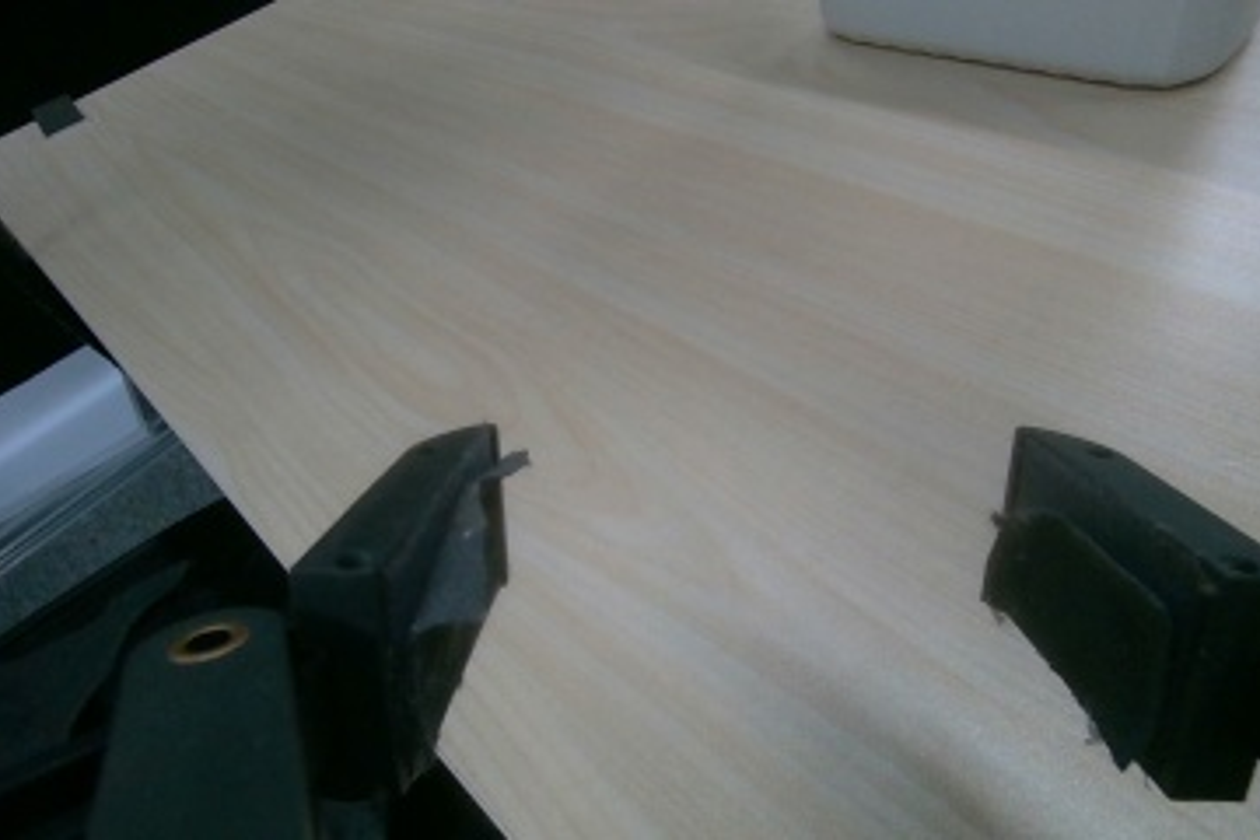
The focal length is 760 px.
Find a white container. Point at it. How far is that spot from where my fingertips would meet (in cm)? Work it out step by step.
Where the fingertips would meet: pixel (741, 464), depth ≈ 11.2 cm
White container: pixel (1128, 43), depth ≈ 23.0 cm
Forward = object depth - fingertip depth = 23.0 - 11.2 = 11.8 cm
Right of the fingertips ≈ 12.8 cm
Down from the fingertips ≈ -12.1 cm
Distance = sqrt(forward^2 + right^2 + down^2) = sqrt(11.8^2 + 12.8^2 + (-12.1)^2) = 21.2 cm
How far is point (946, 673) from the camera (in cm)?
13.9
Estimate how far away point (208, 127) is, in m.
0.358
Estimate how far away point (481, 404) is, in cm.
20.6
